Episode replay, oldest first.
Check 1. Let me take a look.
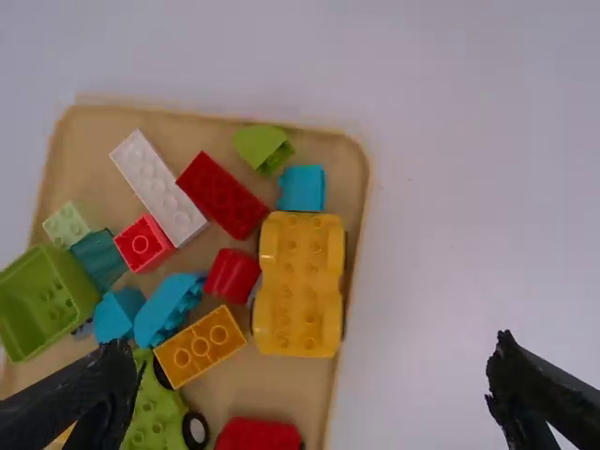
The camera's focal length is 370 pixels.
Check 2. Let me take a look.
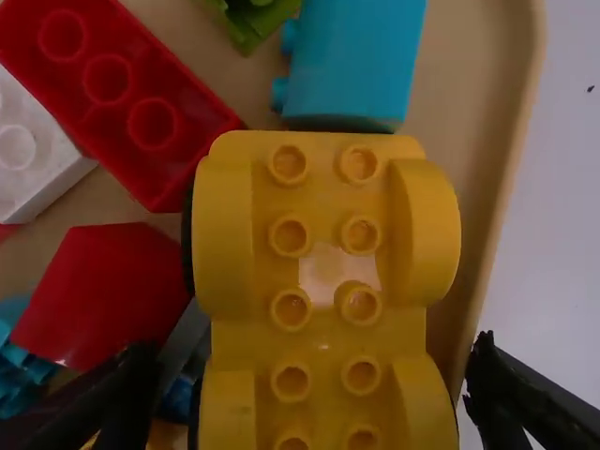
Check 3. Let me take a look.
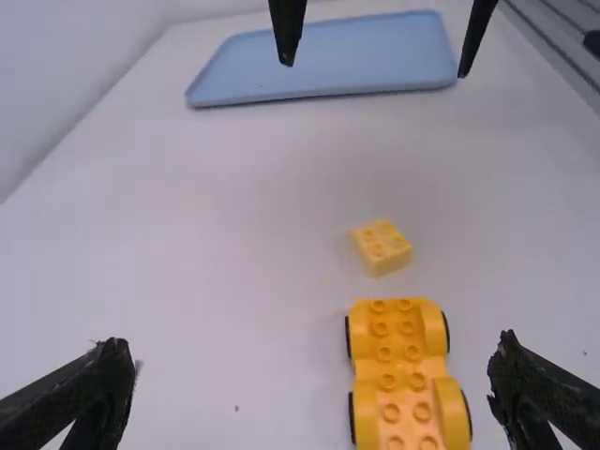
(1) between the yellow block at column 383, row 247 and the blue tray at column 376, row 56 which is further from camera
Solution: blue tray
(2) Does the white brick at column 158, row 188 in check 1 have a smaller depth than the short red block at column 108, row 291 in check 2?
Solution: No
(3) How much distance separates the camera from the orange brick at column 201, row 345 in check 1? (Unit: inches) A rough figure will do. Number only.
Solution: 10
